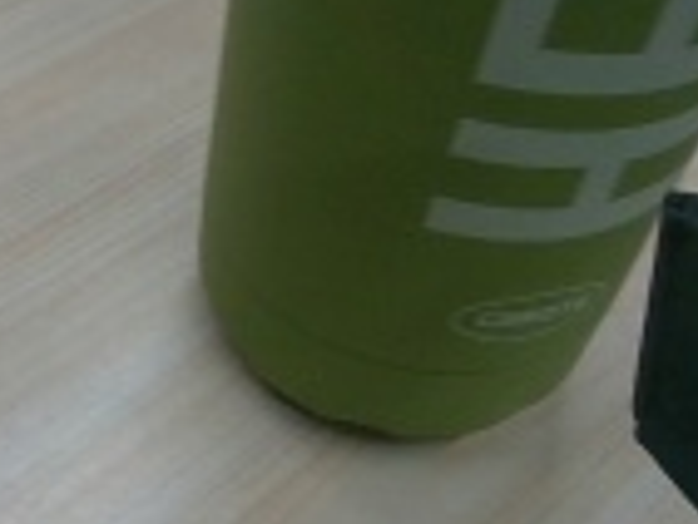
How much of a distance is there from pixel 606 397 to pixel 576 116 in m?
0.09

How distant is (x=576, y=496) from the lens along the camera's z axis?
0.19 m

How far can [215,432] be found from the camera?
185 mm

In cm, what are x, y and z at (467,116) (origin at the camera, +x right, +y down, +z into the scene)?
(1.3, -1.8, 13.2)

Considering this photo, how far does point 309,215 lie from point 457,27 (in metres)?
0.04

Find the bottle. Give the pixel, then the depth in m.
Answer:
(537,2), 0.119 m

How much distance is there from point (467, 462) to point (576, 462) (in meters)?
0.02

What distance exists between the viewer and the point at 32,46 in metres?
0.24

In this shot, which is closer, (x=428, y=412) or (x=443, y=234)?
(x=443, y=234)

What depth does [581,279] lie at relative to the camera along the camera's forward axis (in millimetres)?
160

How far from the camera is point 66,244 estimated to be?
20.6 cm

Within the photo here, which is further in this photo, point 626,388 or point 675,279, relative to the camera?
point 626,388

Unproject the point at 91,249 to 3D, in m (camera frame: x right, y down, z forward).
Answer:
(-0.050, -0.002, 0.206)

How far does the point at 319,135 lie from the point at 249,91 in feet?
0.05

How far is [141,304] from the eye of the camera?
0.20 meters

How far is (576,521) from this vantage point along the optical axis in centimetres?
18.8

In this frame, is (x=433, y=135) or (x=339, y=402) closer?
(x=433, y=135)

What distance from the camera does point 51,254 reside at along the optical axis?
203 mm
